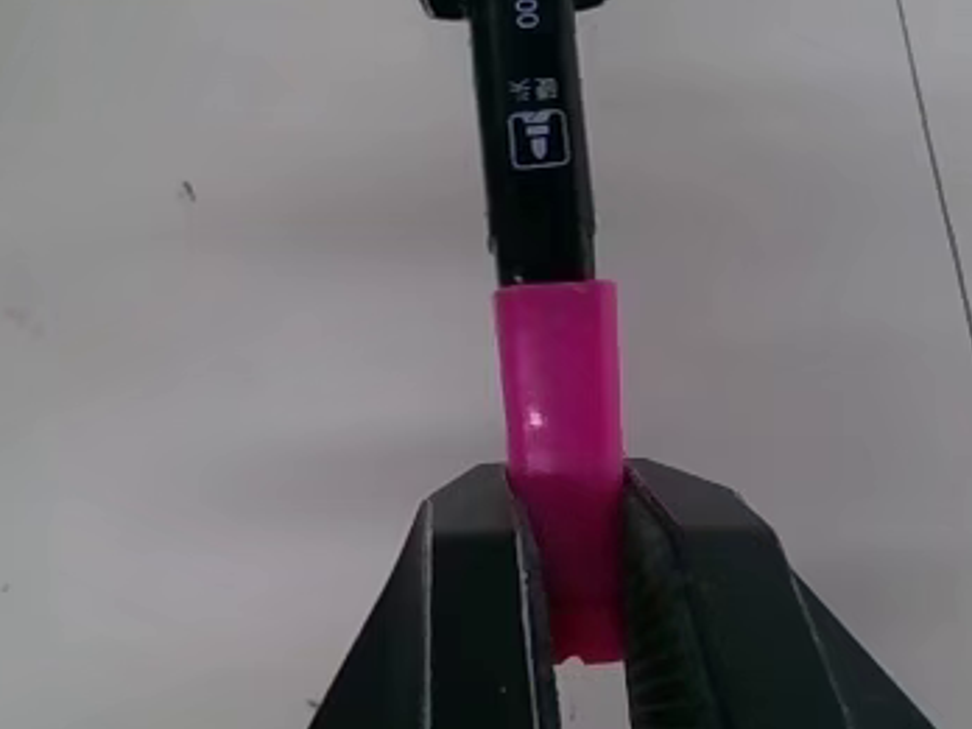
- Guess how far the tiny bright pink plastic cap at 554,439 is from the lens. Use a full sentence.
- The depth of the tiny bright pink plastic cap at 554,439 is 9.4 cm.
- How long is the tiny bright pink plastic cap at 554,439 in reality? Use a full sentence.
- Lengthwise, the tiny bright pink plastic cap at 554,439 comes in at around 3.2 cm.
